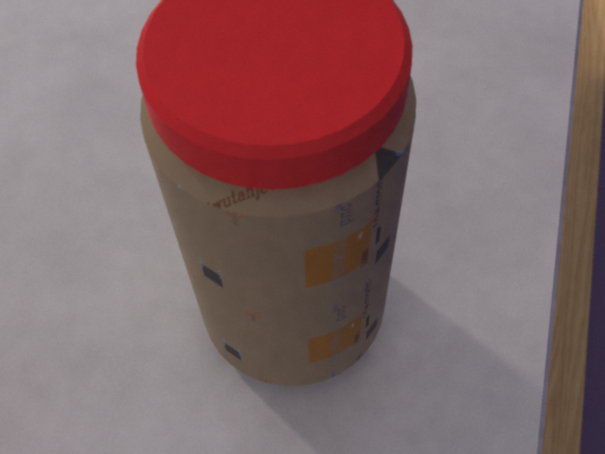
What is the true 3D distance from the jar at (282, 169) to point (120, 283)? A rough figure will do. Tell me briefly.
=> Straight line: 6 inches.
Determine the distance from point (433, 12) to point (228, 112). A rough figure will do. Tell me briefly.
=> roughly 9 inches
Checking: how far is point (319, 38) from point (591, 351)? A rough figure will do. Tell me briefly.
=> Approximately 41 inches.
